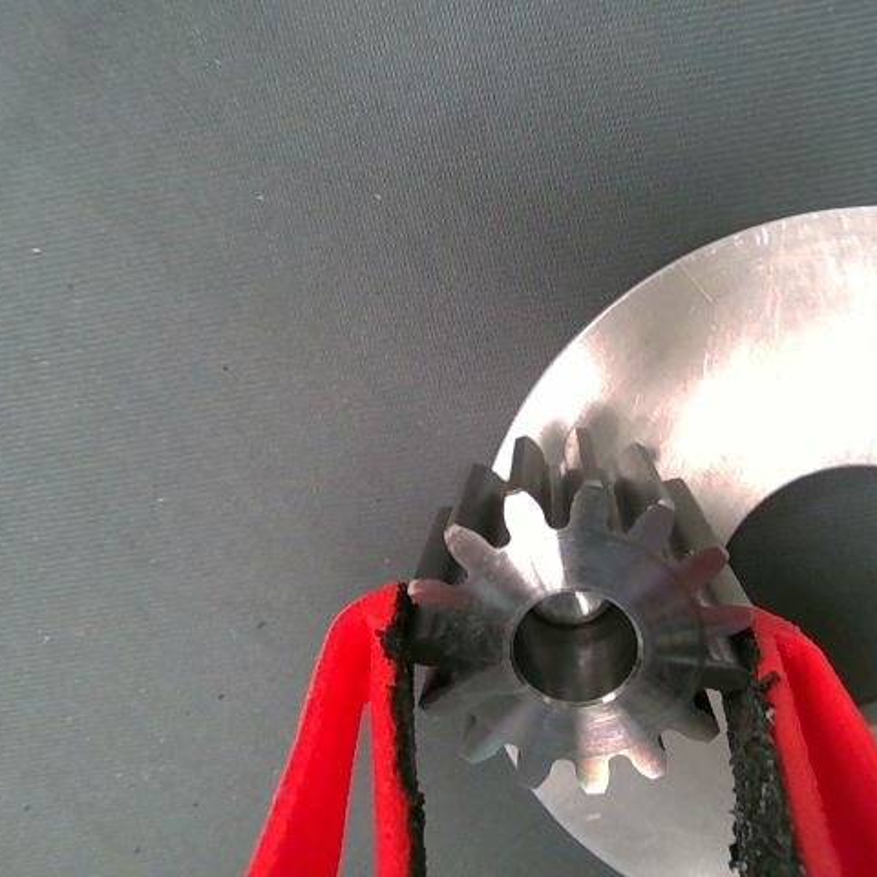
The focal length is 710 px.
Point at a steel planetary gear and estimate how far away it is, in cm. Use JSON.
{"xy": [570, 631], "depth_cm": 9.1}
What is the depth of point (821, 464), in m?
0.12
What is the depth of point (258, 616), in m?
0.14
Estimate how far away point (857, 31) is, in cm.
11.4
